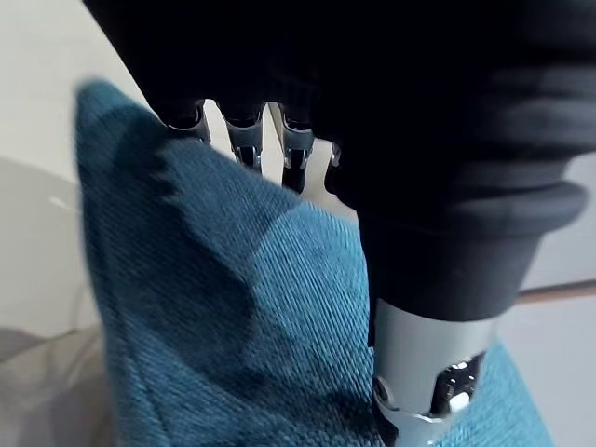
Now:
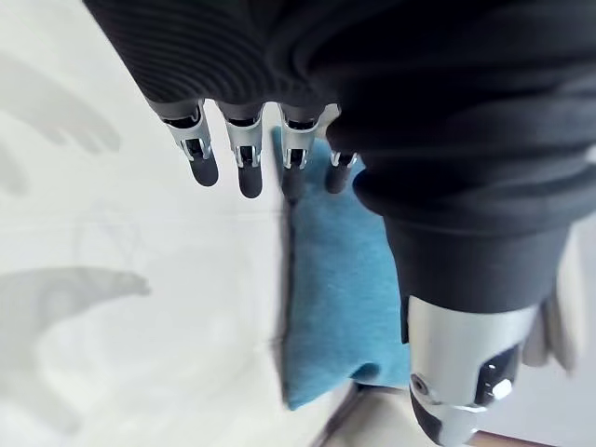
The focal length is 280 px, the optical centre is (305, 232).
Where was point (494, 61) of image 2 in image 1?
on the gripper
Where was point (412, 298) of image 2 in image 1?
on the gripper
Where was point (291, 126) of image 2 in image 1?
on the gripper
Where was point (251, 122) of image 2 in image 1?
on the gripper
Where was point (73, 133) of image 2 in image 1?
out of view
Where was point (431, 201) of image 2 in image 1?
on the gripper
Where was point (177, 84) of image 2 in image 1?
on the gripper
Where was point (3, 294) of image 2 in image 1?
out of view
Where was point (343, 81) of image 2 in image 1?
on the gripper
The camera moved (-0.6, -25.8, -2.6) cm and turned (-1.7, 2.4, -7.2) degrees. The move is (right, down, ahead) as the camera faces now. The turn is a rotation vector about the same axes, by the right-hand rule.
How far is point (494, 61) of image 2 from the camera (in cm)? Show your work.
Match in image 1: it moves with the camera, so can't triangulate
Depth ≈ 4.7 cm
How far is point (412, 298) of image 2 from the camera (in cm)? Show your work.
Match in image 1: it moves with the camera, so can't triangulate
Depth ≈ 9.2 cm
